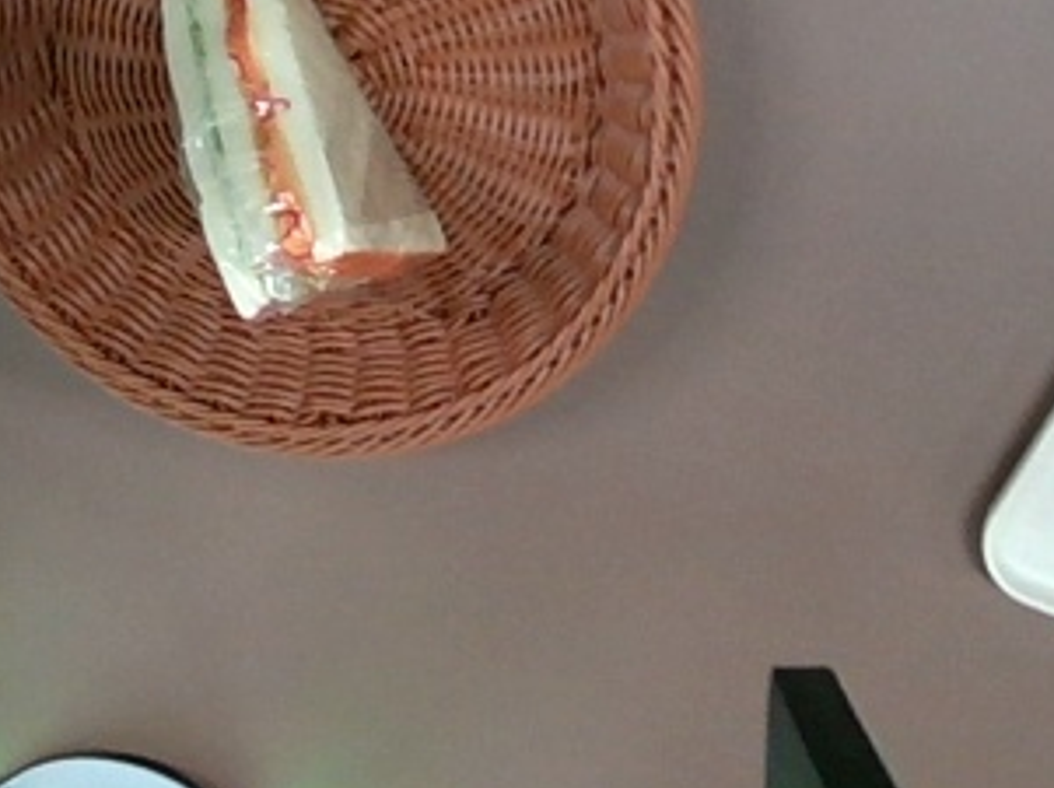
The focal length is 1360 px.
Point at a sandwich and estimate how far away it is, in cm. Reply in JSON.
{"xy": [309, 204], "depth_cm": 44.6}
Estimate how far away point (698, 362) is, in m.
0.58
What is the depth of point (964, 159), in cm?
53.8
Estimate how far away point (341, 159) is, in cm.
46.0
